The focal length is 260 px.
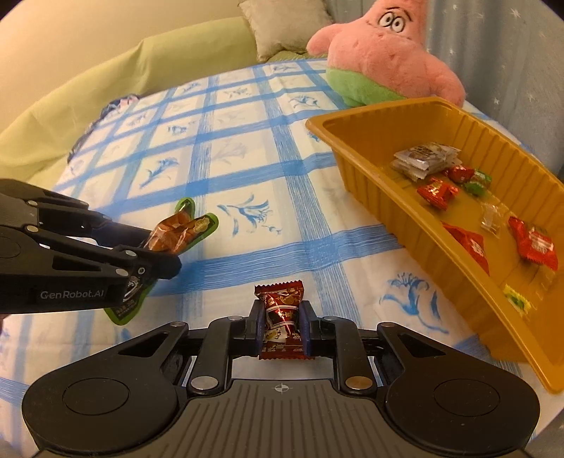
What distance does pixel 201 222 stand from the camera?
197 mm

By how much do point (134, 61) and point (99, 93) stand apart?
0.274 metres

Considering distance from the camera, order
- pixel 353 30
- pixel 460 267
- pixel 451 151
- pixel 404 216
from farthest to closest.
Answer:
pixel 353 30 > pixel 451 151 > pixel 404 216 > pixel 460 267

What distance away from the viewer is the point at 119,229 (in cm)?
17.4

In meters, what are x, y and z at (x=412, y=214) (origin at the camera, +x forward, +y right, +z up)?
(0.136, 0.074, 0.017)

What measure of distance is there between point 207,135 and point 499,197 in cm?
39.9

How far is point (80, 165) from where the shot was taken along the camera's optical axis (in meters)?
0.385

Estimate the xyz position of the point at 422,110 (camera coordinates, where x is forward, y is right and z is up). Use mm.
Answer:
(247, 165, 156)

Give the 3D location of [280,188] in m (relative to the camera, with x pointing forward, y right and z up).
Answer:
(0.264, -0.001, 0.056)

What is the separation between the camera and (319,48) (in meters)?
0.335

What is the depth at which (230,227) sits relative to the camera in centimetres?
24.0

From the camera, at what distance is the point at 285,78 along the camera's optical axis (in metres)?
0.480

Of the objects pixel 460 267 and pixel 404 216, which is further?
pixel 404 216

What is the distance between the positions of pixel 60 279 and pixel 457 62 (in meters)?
0.777

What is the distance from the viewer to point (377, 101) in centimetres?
30.7

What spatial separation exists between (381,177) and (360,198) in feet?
0.238

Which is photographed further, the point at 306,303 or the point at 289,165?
the point at 289,165

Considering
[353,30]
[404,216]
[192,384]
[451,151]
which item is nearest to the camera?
[192,384]

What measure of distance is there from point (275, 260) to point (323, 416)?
0.167 meters

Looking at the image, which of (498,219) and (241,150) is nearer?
(498,219)

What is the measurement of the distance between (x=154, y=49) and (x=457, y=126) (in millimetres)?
1441

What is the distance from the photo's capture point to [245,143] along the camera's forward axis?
1.076ft

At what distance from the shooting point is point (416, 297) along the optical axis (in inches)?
6.79
